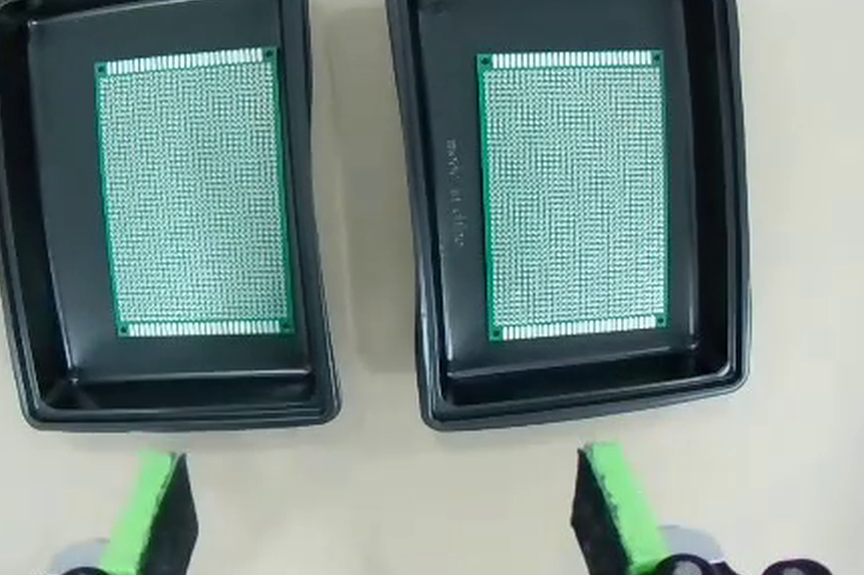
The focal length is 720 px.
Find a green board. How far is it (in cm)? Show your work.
Location: (572, 121)
Opposite edges: (569, 53), (581, 333)
Apparent size = sqrt((581 - 569)^2 + (333 - 53)^2) = 280 px
Real size: about 12.0 cm
Distance from the camera = focal length * real size / apparent size = 720 * 12.0 / 280 = 30.9 cm
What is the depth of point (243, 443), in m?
0.317
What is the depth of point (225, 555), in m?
0.327
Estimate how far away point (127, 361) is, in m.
0.308
